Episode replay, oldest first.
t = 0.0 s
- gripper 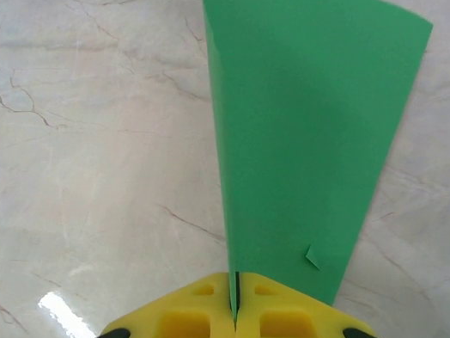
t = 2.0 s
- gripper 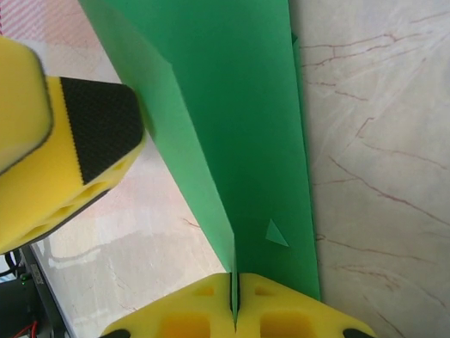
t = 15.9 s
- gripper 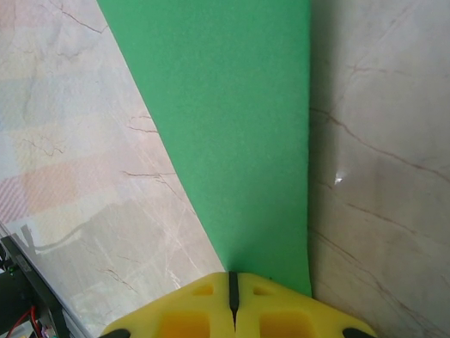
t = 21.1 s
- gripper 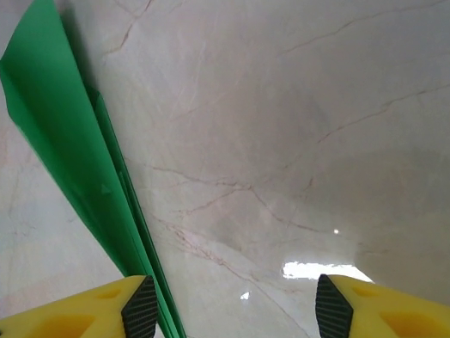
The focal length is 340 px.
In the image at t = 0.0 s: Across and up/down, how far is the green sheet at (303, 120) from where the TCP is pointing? The gripper is lined up with the green sheet at (303, 120) once it moves 1.0 inches right and 1.2 inches up.
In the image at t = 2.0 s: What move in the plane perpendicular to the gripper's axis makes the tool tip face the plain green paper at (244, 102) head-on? Lining the jaws up with the plain green paper at (244, 102) requires a translation of 0.1 inches right and 1.9 inches up.
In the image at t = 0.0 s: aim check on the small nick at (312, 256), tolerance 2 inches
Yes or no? yes
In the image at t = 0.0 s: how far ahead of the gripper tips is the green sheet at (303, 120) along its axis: The green sheet at (303, 120) lies ahead of the gripper tips, along the gripper axis, by 2.2 inches.
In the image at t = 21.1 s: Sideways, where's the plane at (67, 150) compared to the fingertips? Centering the tool tip on the plane at (67, 150) calls for a sideways translation of 3.6 inches left.
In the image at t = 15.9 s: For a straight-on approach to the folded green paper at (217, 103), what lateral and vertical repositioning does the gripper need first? Centering the claw on the folded green paper at (217, 103) means moving it 0.2 inches left and 2.0 inches up.
